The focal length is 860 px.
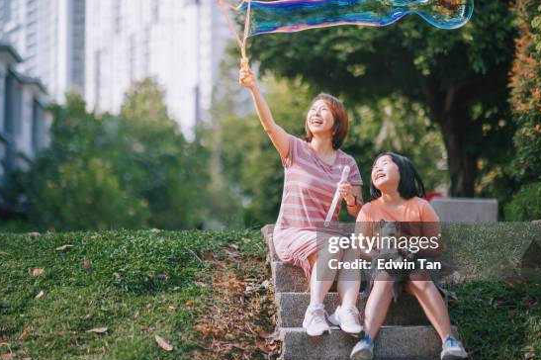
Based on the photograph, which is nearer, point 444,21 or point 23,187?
point 444,21

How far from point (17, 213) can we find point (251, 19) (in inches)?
1088

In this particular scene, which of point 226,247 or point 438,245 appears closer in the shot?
point 438,245

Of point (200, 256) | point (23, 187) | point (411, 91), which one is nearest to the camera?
point (200, 256)

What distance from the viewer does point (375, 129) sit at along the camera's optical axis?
901 inches

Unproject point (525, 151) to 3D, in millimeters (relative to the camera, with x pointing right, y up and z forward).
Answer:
(2996, 331, 10141)

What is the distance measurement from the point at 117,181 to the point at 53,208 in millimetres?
2542

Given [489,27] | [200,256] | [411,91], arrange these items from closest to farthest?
[200,256] < [489,27] < [411,91]

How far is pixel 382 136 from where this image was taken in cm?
2235

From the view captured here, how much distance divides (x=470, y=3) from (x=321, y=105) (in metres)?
2.24

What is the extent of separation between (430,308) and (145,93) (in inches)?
1594

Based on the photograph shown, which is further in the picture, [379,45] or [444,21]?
[379,45]

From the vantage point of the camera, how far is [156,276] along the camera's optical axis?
7015mm

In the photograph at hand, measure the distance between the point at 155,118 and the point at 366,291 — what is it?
1482 inches

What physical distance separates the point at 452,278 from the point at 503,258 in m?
0.55

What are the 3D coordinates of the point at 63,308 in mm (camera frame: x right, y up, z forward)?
(-1584, -982, 6578)

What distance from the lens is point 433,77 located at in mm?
16401

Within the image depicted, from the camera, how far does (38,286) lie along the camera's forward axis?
693cm

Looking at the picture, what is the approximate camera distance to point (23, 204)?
3465cm

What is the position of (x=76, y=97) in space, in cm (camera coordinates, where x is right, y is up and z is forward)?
(-907, 386, 4022)

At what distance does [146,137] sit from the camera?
41.2m

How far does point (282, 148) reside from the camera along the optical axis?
6.67 m

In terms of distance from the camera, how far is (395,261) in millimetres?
6100
